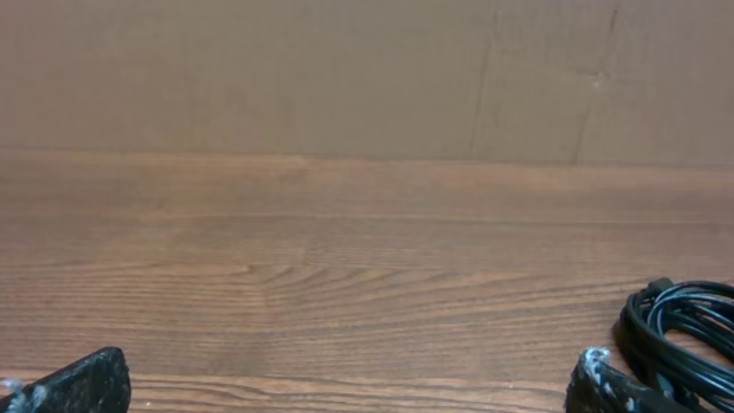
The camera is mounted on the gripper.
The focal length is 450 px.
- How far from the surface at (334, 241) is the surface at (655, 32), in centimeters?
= 47.4
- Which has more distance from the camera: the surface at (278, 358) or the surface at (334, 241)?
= surface at (334, 241)
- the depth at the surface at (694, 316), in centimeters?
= 34.2
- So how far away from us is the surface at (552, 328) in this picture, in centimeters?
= 34.8
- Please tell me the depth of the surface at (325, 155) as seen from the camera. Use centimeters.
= 63.0
